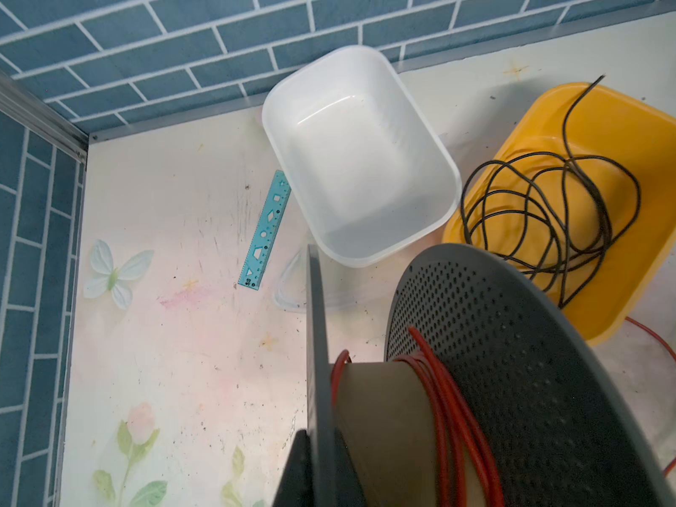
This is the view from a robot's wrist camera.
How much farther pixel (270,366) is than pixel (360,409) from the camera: twenty-three centimetres.
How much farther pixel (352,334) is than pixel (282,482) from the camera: twenty-eight centimetres.
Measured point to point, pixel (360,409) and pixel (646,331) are thirty-eight centimetres apart.
